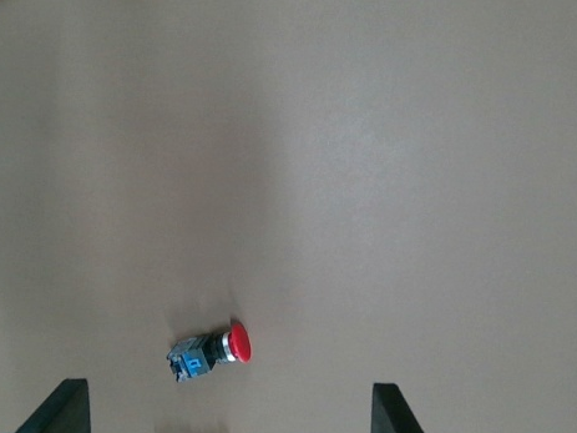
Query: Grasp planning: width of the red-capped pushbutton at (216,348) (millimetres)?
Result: 35 mm
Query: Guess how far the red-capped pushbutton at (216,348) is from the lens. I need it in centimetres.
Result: 47.9 cm
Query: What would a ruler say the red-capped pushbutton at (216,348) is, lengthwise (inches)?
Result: 3.3 in
